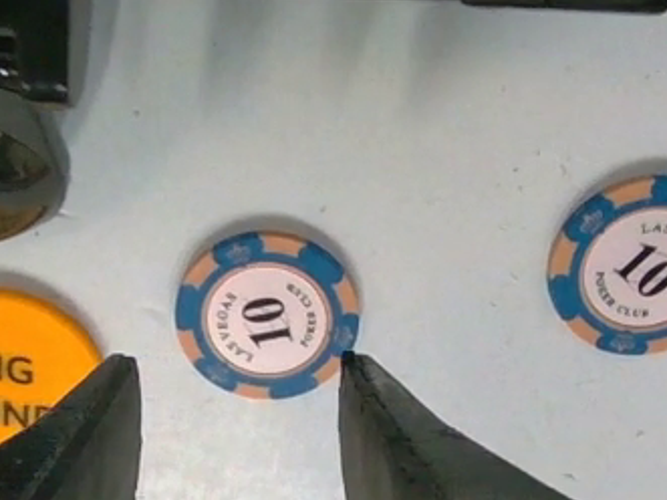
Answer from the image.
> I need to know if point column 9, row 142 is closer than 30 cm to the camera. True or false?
true
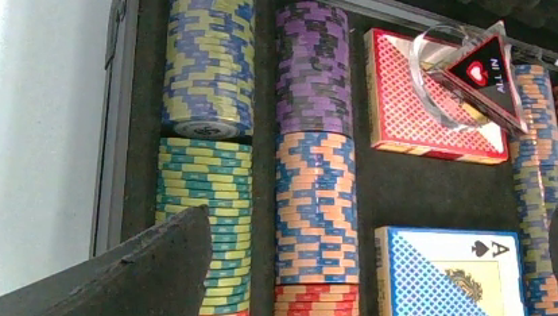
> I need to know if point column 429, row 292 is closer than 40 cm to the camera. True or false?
true
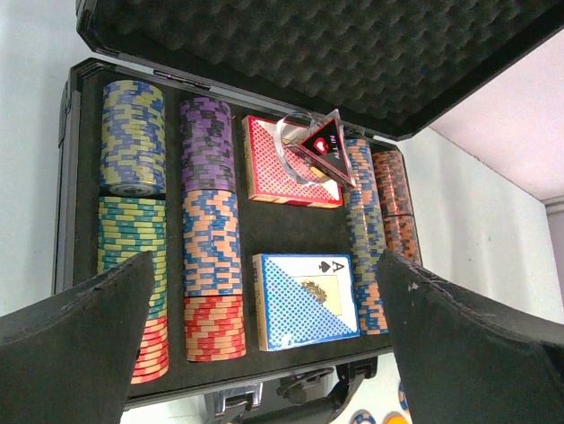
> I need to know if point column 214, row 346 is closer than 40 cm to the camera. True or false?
true
